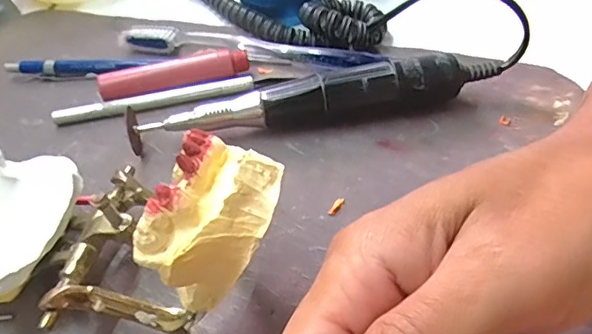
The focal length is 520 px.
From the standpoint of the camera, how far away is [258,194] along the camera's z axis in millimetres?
161

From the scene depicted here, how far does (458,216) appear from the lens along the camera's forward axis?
0.134m

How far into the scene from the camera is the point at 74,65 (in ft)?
1.065

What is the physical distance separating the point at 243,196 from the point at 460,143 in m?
0.152

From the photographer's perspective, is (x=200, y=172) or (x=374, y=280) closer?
(x=374, y=280)

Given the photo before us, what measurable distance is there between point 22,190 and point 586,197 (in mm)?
210

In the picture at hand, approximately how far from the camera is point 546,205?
0.129 m

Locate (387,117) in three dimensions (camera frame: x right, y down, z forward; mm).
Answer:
(48, -26, 276)

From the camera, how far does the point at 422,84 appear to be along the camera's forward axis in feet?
0.881

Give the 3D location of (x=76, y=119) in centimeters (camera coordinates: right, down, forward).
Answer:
(-12.5, -2.7, 29.7)

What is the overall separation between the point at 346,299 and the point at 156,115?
202 millimetres

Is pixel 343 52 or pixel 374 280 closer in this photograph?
pixel 374 280

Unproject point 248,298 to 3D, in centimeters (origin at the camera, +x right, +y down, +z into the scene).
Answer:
(-2.0, 5.4, 21.7)

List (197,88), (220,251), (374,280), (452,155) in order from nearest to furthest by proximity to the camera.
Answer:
1. (374,280)
2. (220,251)
3. (452,155)
4. (197,88)

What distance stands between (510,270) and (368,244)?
3.6cm

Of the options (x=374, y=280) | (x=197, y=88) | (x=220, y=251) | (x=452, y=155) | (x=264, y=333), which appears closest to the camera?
(x=374, y=280)

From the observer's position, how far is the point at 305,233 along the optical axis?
0.780 feet

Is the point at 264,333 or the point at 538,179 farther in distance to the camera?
the point at 264,333

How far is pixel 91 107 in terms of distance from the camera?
29.7cm

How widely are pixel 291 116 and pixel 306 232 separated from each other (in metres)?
0.066

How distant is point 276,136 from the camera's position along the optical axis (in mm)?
276

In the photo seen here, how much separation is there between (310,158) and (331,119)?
0.024 metres

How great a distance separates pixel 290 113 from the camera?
27.1 cm
